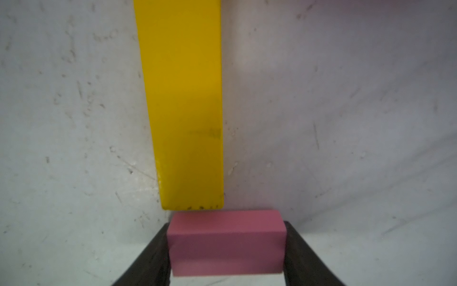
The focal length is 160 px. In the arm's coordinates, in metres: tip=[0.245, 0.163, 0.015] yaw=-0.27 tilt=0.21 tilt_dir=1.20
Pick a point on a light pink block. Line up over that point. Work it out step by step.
Light pink block: at (218, 242)
Where the gripper would land: (226, 231)
Offset right in the image ≈ -0.005 m
Offset up in the image ≈ 0.005 m (as if seen from straight overhead; perspective puts the point's pixel below the landing spot)
Image right, in the arm's axes = (cos(yaw), sin(yaw)) = (cos(-0.27), sin(-0.27)) = (0.964, -0.267)
Image up, in the arm's axes = (-sin(yaw), cos(yaw)) = (0.267, 0.964)
Move = offset right × image right + offset up × image up = -0.005 × (0.964, -0.267) + 0.005 × (0.267, 0.964) = (-0.003, 0.006) m
New position = tip + move = (0.245, 0.163) + (-0.003, 0.006) = (0.242, 0.169) m
Length of the move = √((-0.003)² + 0.006²) = 0.007 m
Lined up already (within 0.02 m)? 0.007 < 0.02, so yes
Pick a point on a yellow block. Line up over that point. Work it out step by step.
Yellow block: at (178, 25)
Where the gripper would land: (226, 231)
Offset right in the image ≈ -0.019 m
Offset up in the image ≈ 0.095 m
Image right, in the arm's axes = (cos(yaw), sin(yaw)) = (cos(-0.27), sin(-0.27)) = (0.964, -0.267)
Image up, in the arm's axes = (-sin(yaw), cos(yaw)) = (0.267, 0.964)
Move = offset right × image right + offset up × image up = -0.019 × (0.964, -0.267) + 0.095 × (0.267, 0.964) = (0.007, 0.097) m
New position = tip + move = (0.245, 0.163) + (0.007, 0.097) = (0.252, 0.260) m
Length of the move = √(0.007² + 0.097²) = 0.097 m
Lined up already (within 0.02 m)? 0.097 ≥ 0.02, so no
